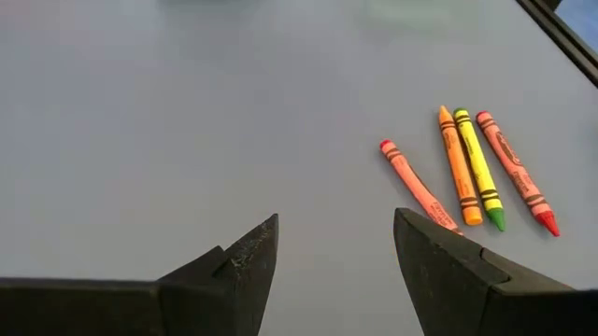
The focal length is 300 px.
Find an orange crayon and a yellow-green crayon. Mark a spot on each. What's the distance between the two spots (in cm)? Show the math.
Orange crayon: pixel (533, 196), depth ≈ 17.0 cm
Yellow-green crayon: pixel (492, 205), depth ≈ 16.7 cm
Offset across the image ≈ 2.5 cm
Depth offset = 17.0 - 16.7 = 0.3 cm
Distance = √(offset across the image² + depth offset²) = √(2.5² + 0.3²) = 2.5 cm
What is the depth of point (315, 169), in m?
0.195
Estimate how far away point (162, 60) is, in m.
0.272
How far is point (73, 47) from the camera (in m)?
0.291
